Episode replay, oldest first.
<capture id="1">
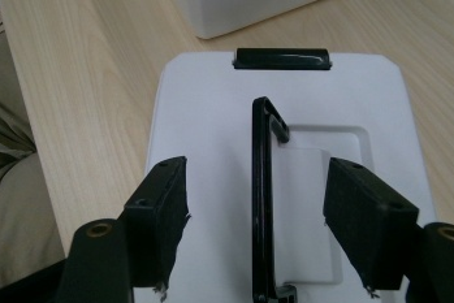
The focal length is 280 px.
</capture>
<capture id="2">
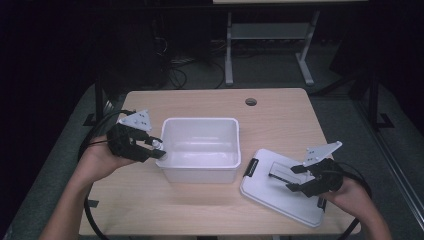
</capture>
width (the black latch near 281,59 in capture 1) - 0.017 m.
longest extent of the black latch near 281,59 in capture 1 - 0.072 m.
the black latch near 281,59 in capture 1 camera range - 0.214 m.
